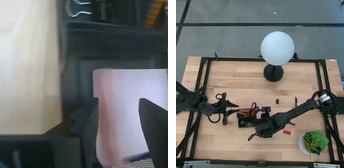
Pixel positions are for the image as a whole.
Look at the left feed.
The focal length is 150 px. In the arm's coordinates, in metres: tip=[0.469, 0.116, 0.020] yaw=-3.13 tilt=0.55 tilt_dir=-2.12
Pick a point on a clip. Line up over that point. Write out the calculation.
Clip: at (77, 7)
Where the gripper would land: (104, 106)
Offset right in the picture ≈ -0.028 m
Offset up in the picture ≈ 0.088 m
Picture right, in the arm's axes = (cos(yaw), sin(yaw)) = (cos(-3.13), sin(-3.13)) = (-1.000, -0.012)
Picture up, in the arm's axes = (-sin(yaw), cos(yaw)) = (0.012, -1.000)
Move = offset right × picture right + offset up × picture up = -0.028 × (-1.000, -0.012) + 0.088 × (0.012, -1.000) = (0.029, -0.088) m
Goal = tip + move = (0.469, 0.116) + (0.029, -0.088) = (0.498, 0.028) m
Length of the move = √(0.029² + (-0.088)²) = 0.093 m
Lined up before the move (within 0.02 m)? 0.093 ≥ 0.02, so no
